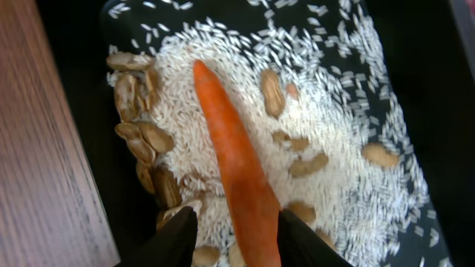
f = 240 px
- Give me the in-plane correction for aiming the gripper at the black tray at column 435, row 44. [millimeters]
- To line the gripper up with the black tray at column 435, row 44, it should move 105 mm right and 59 mm up.
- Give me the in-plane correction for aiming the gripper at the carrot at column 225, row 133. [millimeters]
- To line the gripper up with the carrot at column 225, row 133, it should move 6 mm left and 14 mm up.
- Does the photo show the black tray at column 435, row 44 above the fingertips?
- Yes.
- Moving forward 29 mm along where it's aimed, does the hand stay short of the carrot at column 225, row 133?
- yes
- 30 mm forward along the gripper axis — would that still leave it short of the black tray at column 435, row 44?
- yes
